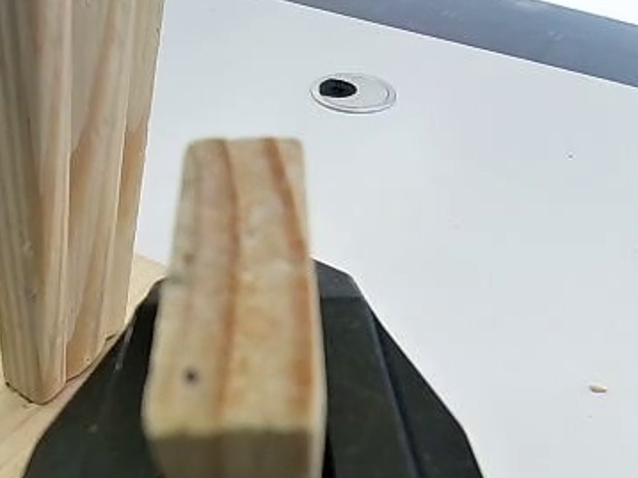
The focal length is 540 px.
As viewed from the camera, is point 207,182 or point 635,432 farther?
point 635,432

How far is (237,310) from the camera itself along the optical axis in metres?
0.060

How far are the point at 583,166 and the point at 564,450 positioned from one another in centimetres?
16.4

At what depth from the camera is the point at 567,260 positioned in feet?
0.801

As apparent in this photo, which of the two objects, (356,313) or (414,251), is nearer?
(356,313)

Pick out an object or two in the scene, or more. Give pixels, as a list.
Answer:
- crossbar (233, 326)

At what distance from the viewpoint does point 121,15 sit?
9.1 cm

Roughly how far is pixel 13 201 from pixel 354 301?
79 millimetres

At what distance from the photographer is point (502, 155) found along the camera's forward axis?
0.298 metres

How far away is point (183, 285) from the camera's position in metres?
0.062

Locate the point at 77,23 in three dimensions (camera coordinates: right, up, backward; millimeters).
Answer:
(-41, 36, -86)

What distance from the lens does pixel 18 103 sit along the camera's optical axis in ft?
0.303

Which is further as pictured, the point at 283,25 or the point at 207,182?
the point at 283,25

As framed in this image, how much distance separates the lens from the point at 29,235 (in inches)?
4.41

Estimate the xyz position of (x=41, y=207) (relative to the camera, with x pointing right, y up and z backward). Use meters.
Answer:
(-0.058, 0.007, -0.106)

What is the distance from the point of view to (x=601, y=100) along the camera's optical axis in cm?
34.3

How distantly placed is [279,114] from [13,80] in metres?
0.231
